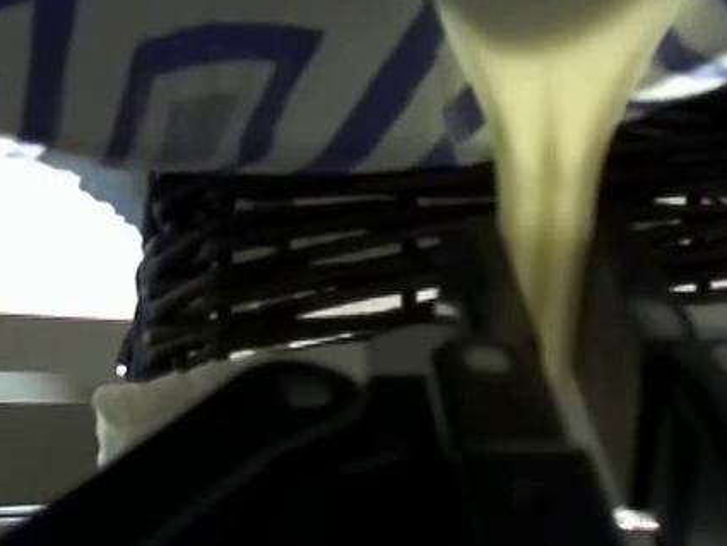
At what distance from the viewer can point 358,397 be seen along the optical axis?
4.75 inches

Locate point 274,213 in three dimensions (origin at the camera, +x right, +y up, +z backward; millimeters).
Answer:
(-17, 12, -241)

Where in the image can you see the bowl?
[230, 45]

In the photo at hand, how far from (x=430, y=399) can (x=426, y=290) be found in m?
0.11

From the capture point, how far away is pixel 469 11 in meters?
0.14

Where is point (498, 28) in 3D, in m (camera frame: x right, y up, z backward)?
(0.015, 0.028, -0.142)

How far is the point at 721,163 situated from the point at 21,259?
0.667 ft

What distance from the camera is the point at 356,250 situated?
241mm

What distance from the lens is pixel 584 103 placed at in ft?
0.48

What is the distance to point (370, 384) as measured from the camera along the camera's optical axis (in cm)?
12.6

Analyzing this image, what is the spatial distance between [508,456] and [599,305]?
0.05 m

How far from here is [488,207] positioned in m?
0.25

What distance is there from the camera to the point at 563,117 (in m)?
0.15

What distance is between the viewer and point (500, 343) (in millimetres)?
131

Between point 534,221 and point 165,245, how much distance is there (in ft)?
0.36
